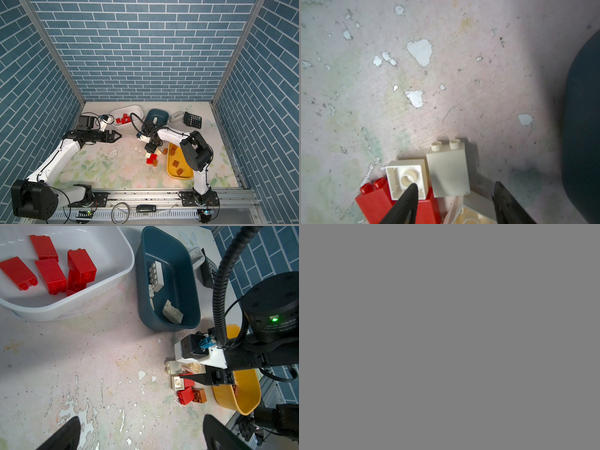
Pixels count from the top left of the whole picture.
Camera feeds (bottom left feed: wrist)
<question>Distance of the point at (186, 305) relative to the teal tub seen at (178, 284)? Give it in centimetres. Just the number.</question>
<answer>7.9</answer>
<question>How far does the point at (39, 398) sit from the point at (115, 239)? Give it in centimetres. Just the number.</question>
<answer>32.4</answer>
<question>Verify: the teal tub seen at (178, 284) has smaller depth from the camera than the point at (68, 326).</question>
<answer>Nope</answer>
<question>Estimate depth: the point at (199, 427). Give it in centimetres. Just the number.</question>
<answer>34.1</answer>
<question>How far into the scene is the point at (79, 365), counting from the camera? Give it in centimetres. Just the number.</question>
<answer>22.5</answer>
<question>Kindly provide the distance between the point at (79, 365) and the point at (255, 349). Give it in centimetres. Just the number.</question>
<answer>28.4</answer>
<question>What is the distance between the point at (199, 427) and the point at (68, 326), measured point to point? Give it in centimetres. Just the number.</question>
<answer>40.2</answer>
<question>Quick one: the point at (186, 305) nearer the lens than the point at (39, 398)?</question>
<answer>Nope</answer>
